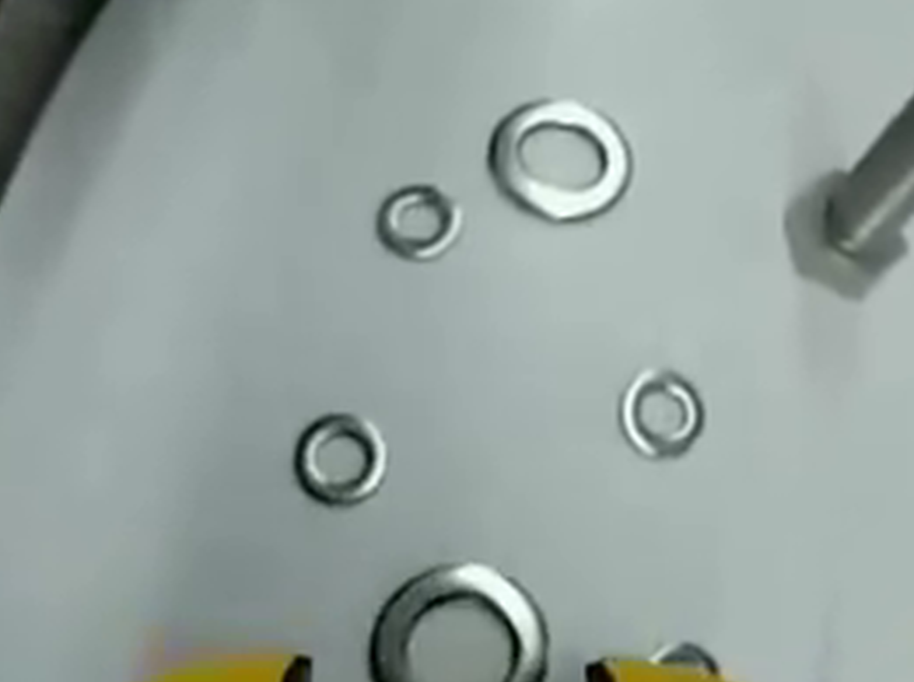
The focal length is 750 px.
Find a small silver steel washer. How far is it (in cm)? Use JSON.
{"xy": [330, 484], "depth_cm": 15.1}
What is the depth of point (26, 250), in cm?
17.4
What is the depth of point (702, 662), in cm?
13.6
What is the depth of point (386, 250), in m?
0.171
